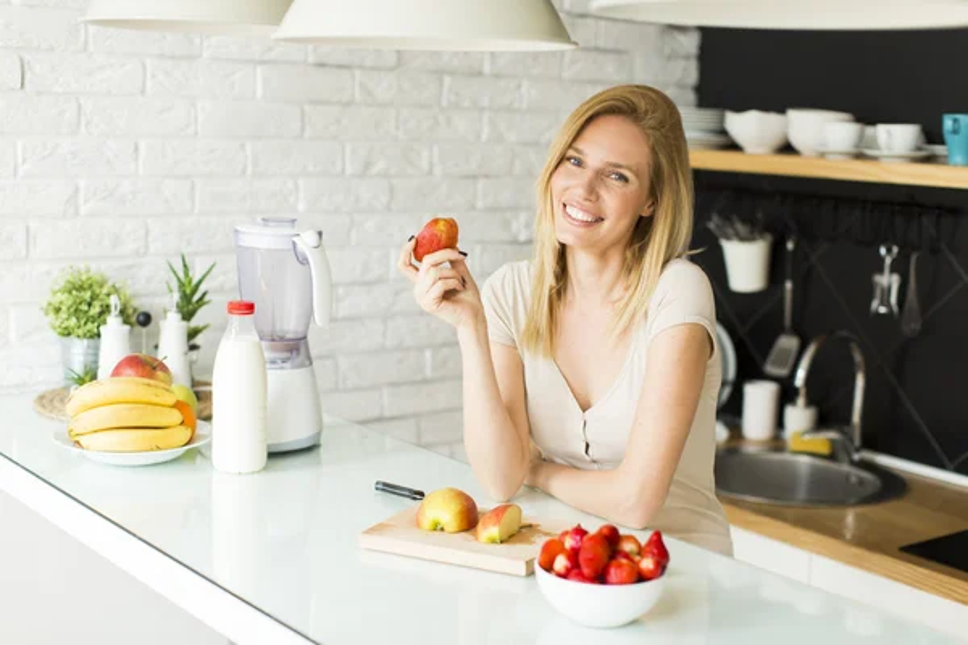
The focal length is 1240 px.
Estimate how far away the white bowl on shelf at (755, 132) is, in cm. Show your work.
Edge pixels: (723, 125), (787, 125)
Physical span: about 16.8 cm
Span in pixels = 787 - 723 = 64 px
Depth = focal length * physical span / span in pixels = 1240 * 16.8 / 64 = 325.5 cm
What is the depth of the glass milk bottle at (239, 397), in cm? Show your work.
Edge pixels: (239, 299), (238, 474)
Physical span: about 29.2 cm
Span in pixels = sqrt((239 - 238)^2 + (474 - 299)^2) = 175 px
Depth = focal length * physical span / span in pixels = 1240 * 29.2 / 175 = 206.9 cm
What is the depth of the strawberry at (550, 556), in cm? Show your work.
Edge pixels: (559, 537), (540, 568)
Physical span: about 4.3 cm
Span in pixels = sqrt((559 - 540)^2 + (568 - 537)^2) = 36 px
Depth = focal length * physical span / span in pixels = 1240 * 4.3 / 36 = 148.1 cm
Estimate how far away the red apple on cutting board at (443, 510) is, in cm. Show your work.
Edge pixels: (416, 513), (478, 513)
Physical span: about 8.7 cm
Span in pixels = 478 - 416 = 62 px
Depth = focal length * physical span / span in pixels = 1240 * 8.7 / 62 = 174.0 cm
